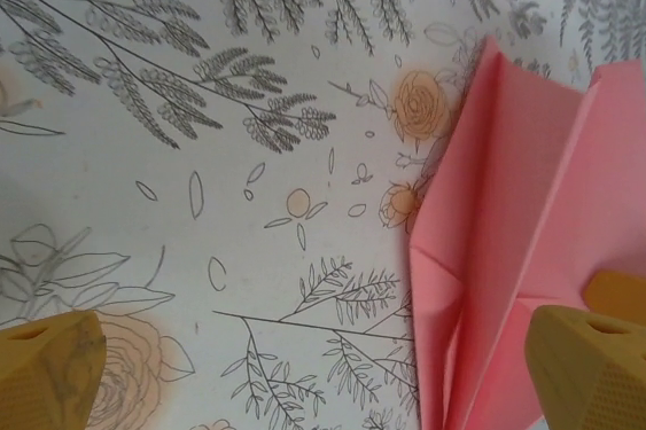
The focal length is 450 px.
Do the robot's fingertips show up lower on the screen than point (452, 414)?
No.
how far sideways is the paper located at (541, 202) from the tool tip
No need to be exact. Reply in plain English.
The lateral shift required before the jaws line up with the paper is 8 centimetres to the right.
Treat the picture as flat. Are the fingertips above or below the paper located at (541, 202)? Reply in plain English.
In the picture, the fingertips are below the paper located at (541, 202).
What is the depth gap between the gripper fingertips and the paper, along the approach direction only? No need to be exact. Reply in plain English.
The approach depth from the fingertips to the paper is about 6 centimetres.
